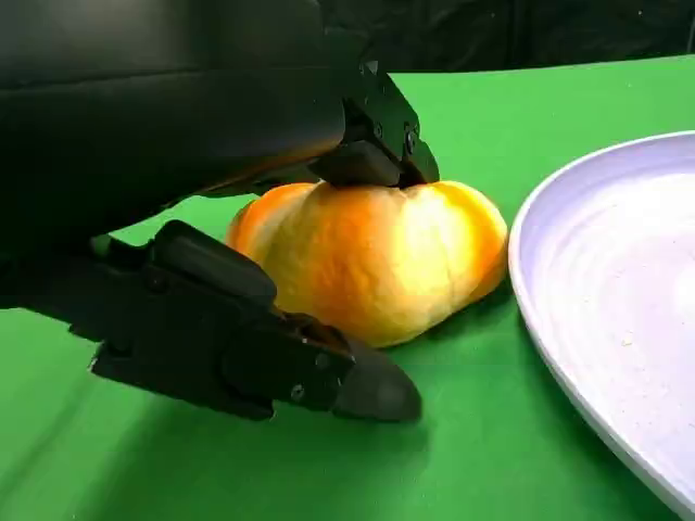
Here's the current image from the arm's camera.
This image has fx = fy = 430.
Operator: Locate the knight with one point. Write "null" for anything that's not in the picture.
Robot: null
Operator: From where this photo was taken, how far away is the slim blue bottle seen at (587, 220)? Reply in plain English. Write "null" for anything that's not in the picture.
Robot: null
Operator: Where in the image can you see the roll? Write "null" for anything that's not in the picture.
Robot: (375, 271)
